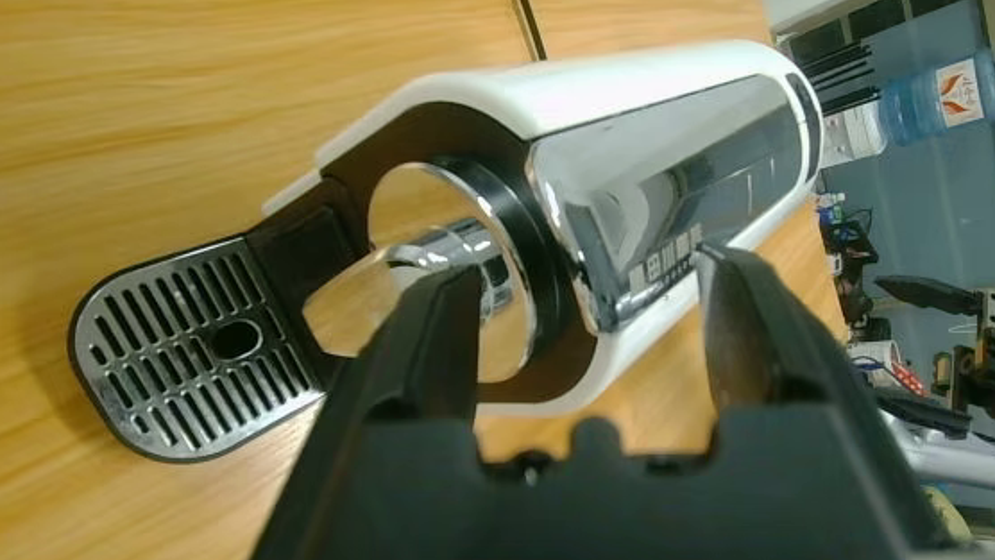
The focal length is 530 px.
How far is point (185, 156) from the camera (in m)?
0.248
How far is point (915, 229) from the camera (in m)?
2.353
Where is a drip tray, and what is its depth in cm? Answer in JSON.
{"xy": [190, 365], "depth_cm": 22.0}
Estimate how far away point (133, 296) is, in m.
0.208
